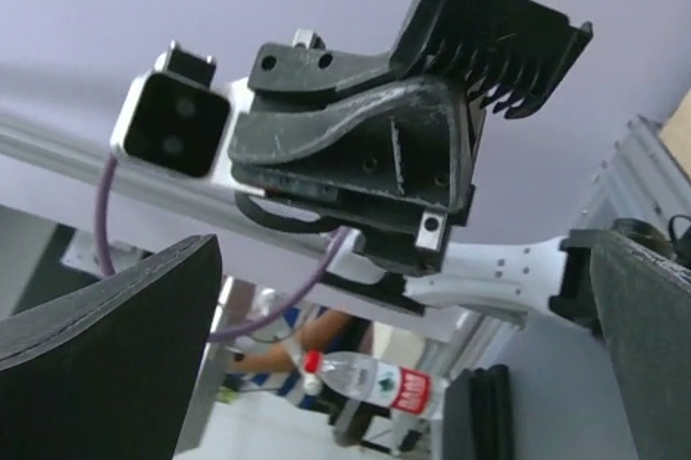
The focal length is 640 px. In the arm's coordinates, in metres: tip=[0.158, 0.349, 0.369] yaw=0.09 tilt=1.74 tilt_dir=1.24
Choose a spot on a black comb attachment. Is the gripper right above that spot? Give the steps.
Black comb attachment: at (482, 36)
Going straight down, the gripper lands: right of the image
Error right in the image ≈ 0.046 m (measured in the arm's xy plane; from this camera angle, the point appears left of the landing spot)
Error up in the image ≈ 0.045 m
Image right, in the arm's axes = (cos(yaw), sin(yaw)) = (cos(0.09), sin(0.09)) = (0.996, 0.090)
Image up, in the arm's axes = (-sin(yaw), cos(yaw)) = (-0.090, 0.996)
Move = error right × image right + error up × image up = 0.046 × (0.996, 0.090) + 0.045 × (-0.090, 0.996) = (0.042, 0.049) m
Target = tip + move = (0.158, 0.349) + (0.042, 0.049) = (0.200, 0.398) m
Distance to move = √(0.042² + 0.049²) = 0.065 m
Lined up (within 0.02 m)? 0.065 ≥ 0.02, so no
